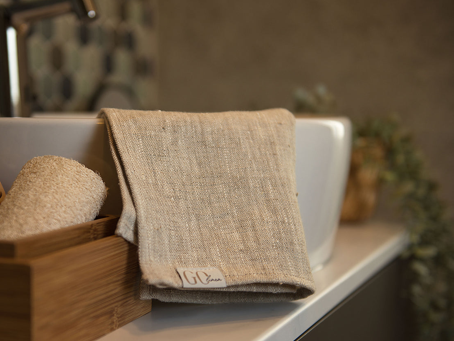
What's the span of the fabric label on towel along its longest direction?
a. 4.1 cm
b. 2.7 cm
a.
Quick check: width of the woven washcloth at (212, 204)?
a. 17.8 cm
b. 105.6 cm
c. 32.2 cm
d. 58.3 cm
a.
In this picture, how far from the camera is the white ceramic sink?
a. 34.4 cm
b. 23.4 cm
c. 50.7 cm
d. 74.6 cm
d.
